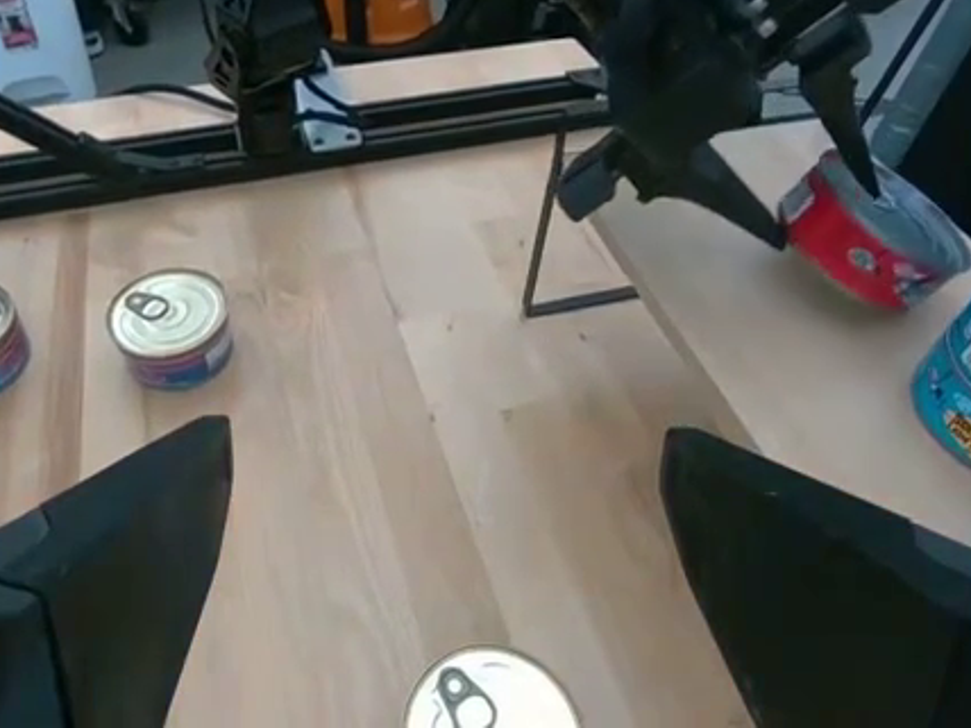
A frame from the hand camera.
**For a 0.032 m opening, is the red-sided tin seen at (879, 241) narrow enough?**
no

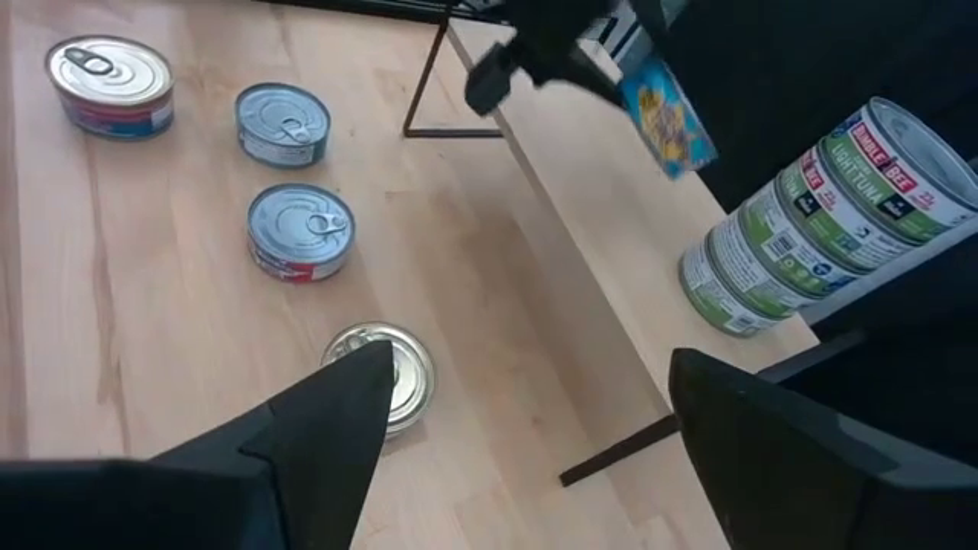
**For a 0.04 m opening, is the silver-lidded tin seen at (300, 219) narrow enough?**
no

